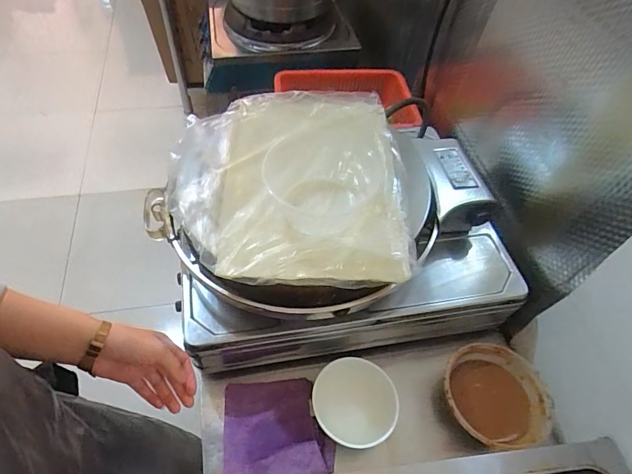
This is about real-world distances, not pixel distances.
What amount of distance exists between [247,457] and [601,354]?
576 mm

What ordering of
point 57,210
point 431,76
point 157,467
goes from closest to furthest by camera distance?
point 157,467 < point 431,76 < point 57,210

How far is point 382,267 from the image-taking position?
529 mm

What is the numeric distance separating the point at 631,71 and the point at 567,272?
285 millimetres

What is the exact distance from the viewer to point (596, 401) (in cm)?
68.1

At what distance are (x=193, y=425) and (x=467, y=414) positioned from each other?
54.0cm

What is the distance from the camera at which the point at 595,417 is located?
2.243ft

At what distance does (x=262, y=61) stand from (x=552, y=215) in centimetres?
91.5

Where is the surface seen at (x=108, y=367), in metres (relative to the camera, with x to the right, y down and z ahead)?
(-0.225, 0.140, 0.408)

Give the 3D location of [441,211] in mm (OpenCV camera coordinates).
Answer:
(206, -42, 681)

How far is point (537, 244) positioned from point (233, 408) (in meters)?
0.579

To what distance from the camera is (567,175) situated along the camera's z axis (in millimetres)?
625

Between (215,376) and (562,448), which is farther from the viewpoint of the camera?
(215,376)

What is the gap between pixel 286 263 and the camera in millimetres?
513

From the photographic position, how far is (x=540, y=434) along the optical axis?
63.0cm

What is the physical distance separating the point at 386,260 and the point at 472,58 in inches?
25.01

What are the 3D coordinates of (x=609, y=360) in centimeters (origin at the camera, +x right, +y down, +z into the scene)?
(45.0, 19.1, 65.6)

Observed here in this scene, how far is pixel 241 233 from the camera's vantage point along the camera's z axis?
0.545m

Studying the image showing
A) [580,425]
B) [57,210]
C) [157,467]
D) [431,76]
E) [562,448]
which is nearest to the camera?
[157,467]

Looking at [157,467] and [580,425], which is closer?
[157,467]

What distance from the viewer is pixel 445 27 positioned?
0.890m

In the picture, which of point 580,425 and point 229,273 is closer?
point 229,273

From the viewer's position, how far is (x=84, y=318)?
390 mm
